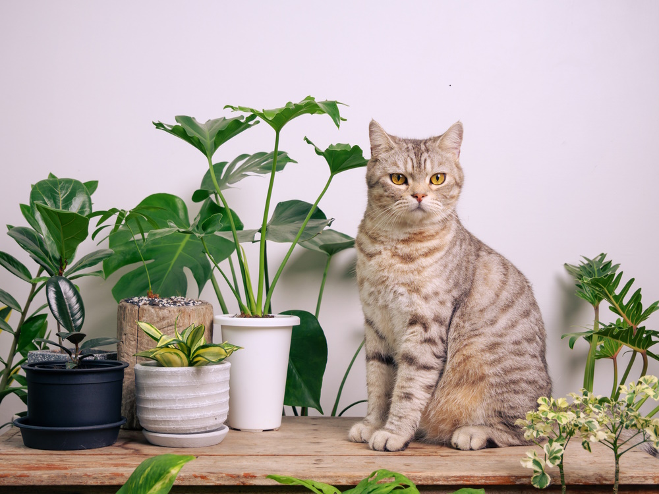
* **the white plastic pot located at column 257, row 369 depth value (millimetres):** 872
* **the wooden stump planter located at column 144, row 343 longest dimension (millimetres):** 159
* **the white plastic pot located at column 257, row 369 major axis length (millimetres):** 129
* **the monstera plant located at column 230, row 233 ↔ the black plastic pot located at column 72, row 405 distance (millimetres):** 296
* **distance from camera to the monstera plant located at column 230, row 233 (millimetres):** 964
* **the black plastic pot located at column 72, row 405 distance from viewpoint (millimetres):** 767
* **the black plastic pot located at column 72, row 405 est. width (millimetres):** 113
* **width across the monstera plant located at column 230, row 233 (millimetres):** 280
